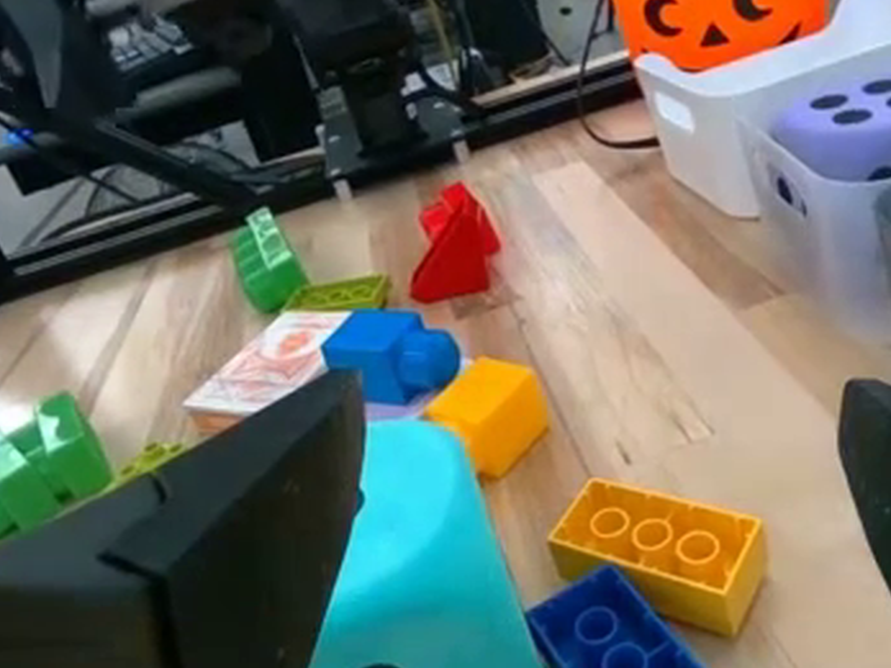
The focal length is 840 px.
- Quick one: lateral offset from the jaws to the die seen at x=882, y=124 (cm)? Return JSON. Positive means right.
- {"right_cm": 14.2}
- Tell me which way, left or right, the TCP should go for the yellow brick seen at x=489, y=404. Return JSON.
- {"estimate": "left"}
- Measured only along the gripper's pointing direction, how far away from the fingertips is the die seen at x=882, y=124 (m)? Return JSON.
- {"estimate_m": 0.267}
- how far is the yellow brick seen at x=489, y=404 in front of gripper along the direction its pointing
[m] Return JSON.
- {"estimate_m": 0.208}
